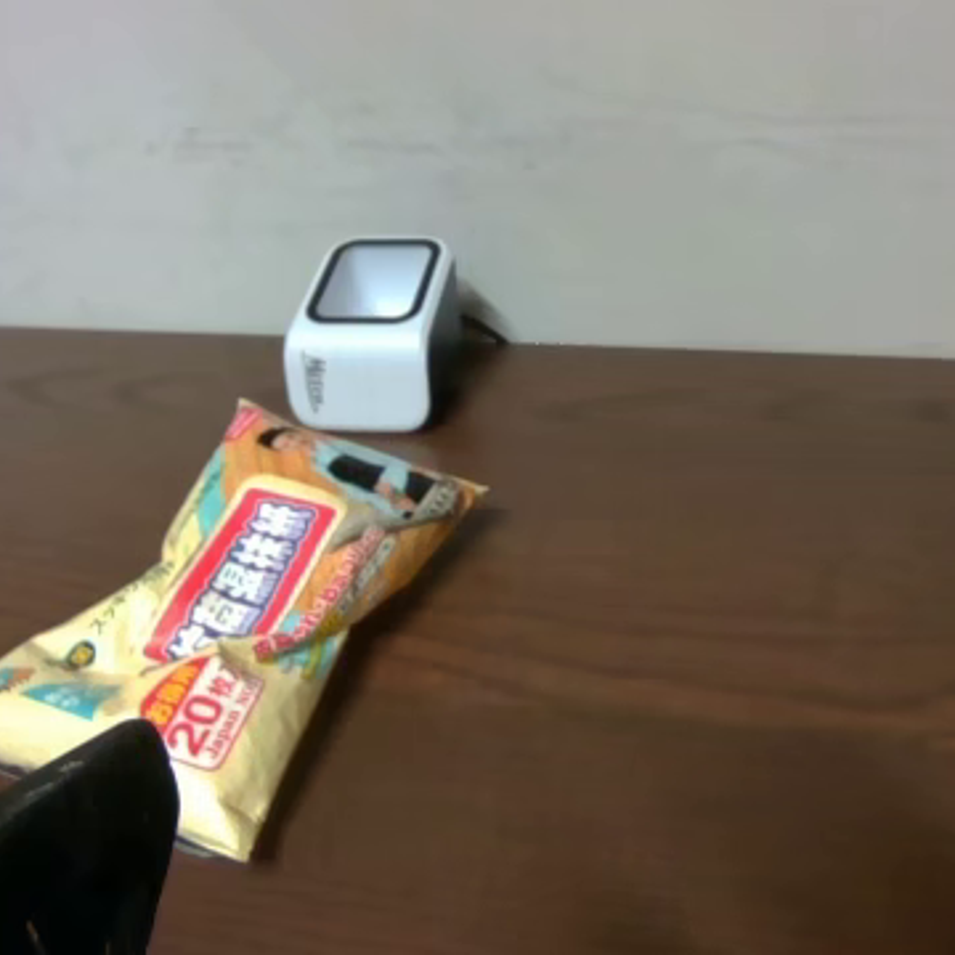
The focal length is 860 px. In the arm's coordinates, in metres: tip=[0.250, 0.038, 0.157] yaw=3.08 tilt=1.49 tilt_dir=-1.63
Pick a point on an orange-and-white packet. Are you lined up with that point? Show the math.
Orange-and-white packet: pixel (311, 526)
Spot straight below the gripper: below the picture
Offset right in the picture ≈ -0.119 m
Offset up in the picture ≈ 0.224 m
Picture right, in the arm's axes = (cos(yaw), sin(yaw)) = (cos(3.08), sin(3.08)) = (-0.998, 0.062)
Picture up, in the arm's axes = (-sin(yaw), cos(yaw)) = (-0.062, -0.998)
Move = offset right · picture right + offset up · picture up = -0.119 · (-0.998, 0.062) + 0.224 · (-0.062, -0.998) = (0.105, -0.231) m
Target = tip + move = (0.250, 0.038) + (0.105, -0.231) = (0.355, -0.193) m
Length of the move = √(0.105² + (-0.231)²) = 0.254 m
Lined up (within 0.02 m)? 0.254 ≥ 0.02, so no
